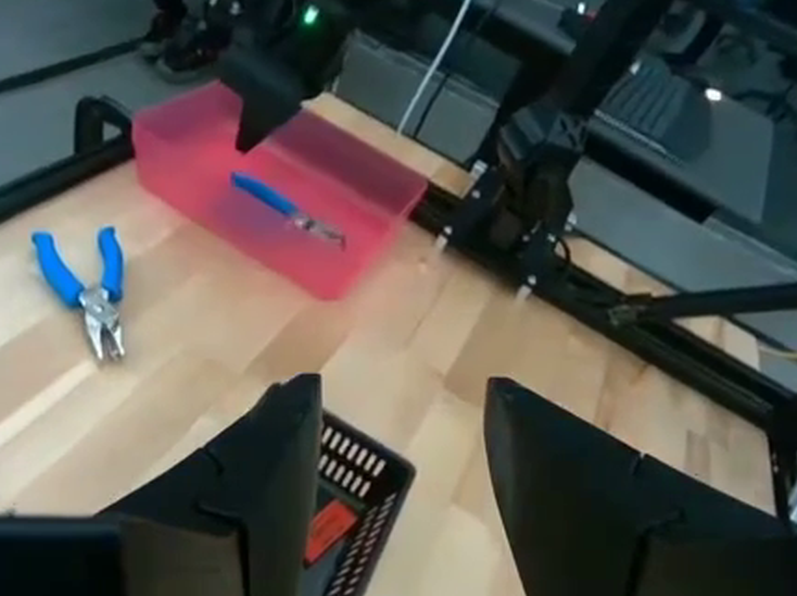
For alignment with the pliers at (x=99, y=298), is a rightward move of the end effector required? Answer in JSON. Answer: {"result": false}
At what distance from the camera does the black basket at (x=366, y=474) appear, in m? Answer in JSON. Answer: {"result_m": 0.419}
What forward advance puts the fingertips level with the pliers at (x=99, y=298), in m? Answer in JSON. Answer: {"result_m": 0.336}
